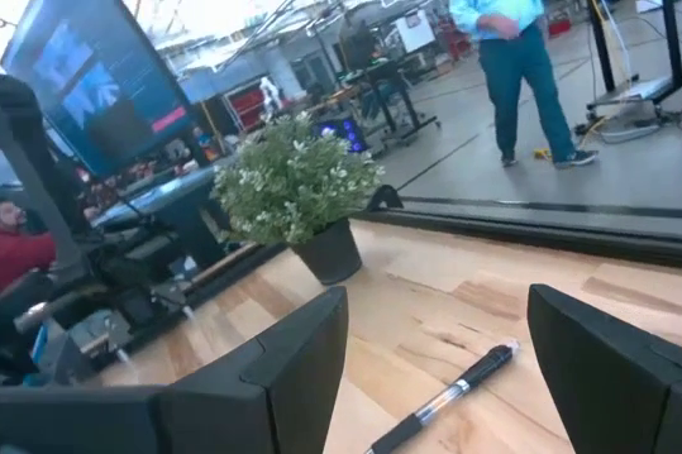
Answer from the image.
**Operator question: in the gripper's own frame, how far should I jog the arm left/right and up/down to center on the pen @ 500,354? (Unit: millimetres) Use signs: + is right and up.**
[66, -142]

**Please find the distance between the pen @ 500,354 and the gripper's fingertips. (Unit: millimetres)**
223

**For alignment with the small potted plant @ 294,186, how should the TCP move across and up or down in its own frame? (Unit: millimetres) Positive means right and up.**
[-131, -65]

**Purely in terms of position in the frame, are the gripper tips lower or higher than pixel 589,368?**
higher

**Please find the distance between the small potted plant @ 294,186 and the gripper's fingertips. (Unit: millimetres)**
391

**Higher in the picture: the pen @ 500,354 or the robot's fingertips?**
the robot's fingertips

